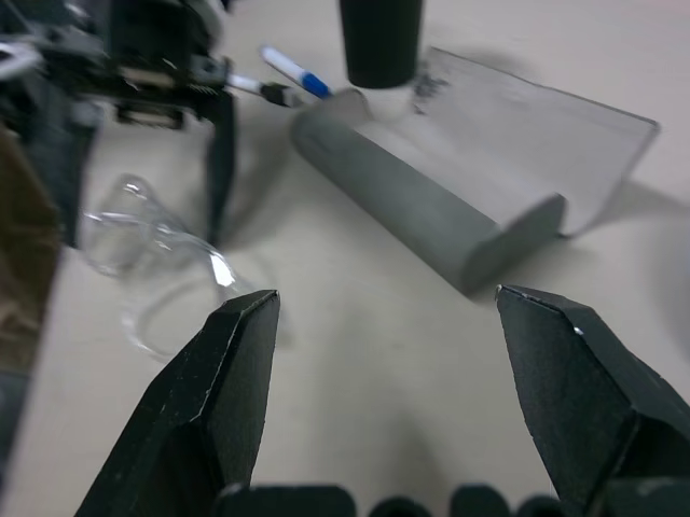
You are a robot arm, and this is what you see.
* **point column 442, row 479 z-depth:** 12.3 centimeters
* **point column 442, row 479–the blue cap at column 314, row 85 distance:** 27.7 centimeters
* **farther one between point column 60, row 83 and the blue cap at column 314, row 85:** the blue cap at column 314, row 85
